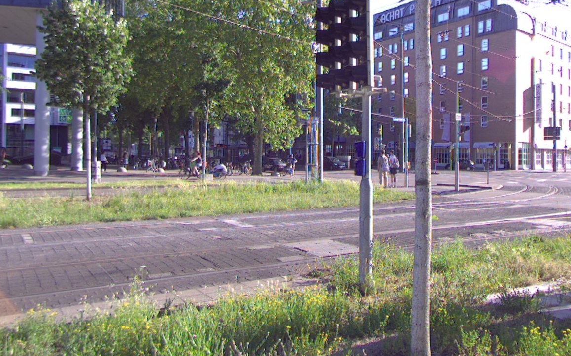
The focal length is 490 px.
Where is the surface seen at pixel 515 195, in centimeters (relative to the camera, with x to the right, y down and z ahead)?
(901, 67, 1871)

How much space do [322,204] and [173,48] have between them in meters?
24.0

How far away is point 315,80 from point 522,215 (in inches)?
378

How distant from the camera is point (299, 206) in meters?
14.4

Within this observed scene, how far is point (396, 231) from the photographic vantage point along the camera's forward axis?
10099 millimetres

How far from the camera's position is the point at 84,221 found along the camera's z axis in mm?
11448

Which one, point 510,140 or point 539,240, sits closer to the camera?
point 539,240

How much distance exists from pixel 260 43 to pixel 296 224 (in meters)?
26.6

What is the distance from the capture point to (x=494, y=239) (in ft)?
28.8

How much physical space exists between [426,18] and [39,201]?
37.8 ft

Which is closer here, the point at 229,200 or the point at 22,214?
the point at 22,214

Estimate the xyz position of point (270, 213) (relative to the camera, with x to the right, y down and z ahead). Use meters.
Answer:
(-0.37, 0.88, 12.71)

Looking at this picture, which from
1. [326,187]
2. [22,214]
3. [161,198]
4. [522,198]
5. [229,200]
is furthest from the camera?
[326,187]

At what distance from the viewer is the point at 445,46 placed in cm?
7610

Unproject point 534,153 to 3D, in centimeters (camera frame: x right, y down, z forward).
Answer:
(3787, -359, 7213)

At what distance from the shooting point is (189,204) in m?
14.3

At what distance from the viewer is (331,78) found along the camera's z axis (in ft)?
19.0

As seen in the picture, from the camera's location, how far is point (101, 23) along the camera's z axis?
1420 centimetres

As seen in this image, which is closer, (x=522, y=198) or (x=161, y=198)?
(x=161, y=198)

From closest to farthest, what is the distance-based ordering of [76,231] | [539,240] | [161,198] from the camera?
[539,240] < [76,231] < [161,198]

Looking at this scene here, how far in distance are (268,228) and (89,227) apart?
145 inches

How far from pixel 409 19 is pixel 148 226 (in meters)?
8.59

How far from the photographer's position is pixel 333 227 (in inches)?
417
